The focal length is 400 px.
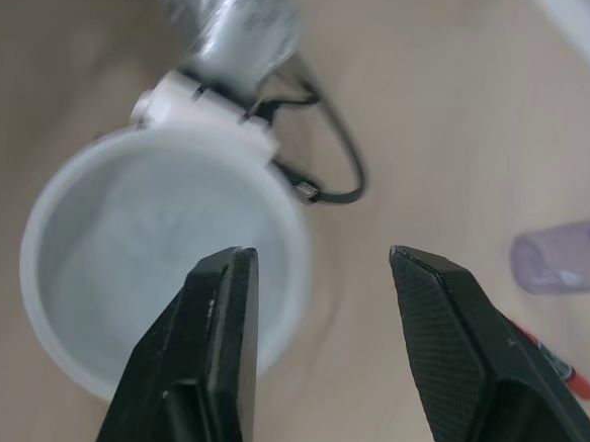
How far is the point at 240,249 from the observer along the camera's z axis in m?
0.09

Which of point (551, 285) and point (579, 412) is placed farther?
point (551, 285)

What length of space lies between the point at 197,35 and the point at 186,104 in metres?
0.04

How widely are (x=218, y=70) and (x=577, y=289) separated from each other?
1.207 ft

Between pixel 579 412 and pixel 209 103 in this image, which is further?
pixel 209 103

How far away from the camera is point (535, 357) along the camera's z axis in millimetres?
61

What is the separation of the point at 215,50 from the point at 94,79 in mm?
92

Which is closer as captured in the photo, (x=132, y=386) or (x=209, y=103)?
(x=132, y=386)

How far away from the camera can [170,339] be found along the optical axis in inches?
2.47

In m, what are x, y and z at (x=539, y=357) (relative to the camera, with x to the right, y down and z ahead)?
(0.038, 0.021, 0.062)

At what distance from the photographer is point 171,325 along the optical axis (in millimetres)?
65

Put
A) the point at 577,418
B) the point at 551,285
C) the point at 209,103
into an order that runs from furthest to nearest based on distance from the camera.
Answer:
1. the point at 551,285
2. the point at 209,103
3. the point at 577,418

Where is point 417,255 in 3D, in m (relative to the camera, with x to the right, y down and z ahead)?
(0.028, 0.008, 0.090)

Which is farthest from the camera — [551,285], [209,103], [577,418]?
[551,285]

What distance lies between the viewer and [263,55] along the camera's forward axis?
0.679ft

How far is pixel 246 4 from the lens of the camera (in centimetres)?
20.0

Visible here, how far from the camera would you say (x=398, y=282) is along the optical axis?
0.332 ft

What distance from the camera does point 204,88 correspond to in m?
0.20

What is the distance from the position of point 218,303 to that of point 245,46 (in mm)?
171

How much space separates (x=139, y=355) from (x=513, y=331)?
0.06m

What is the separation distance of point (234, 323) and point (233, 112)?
153mm

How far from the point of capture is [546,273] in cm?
37.4

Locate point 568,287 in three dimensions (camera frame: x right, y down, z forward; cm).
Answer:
(25.3, 6.2, 36.8)
